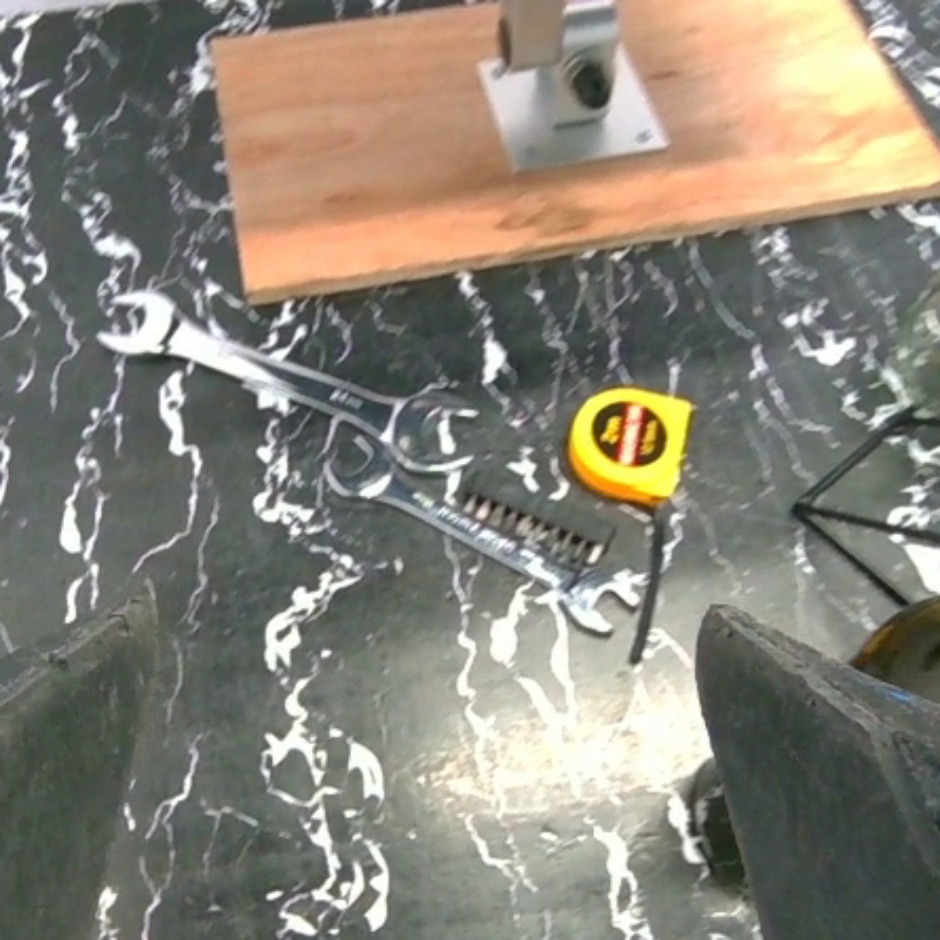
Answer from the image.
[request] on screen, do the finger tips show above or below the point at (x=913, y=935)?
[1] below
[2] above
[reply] 2
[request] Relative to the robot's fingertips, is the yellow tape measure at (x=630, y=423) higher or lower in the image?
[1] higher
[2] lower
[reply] 1
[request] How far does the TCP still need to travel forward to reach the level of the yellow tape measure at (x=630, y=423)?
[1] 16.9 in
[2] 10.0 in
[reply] 2
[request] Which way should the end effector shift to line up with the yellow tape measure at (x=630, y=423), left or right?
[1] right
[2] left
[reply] 1
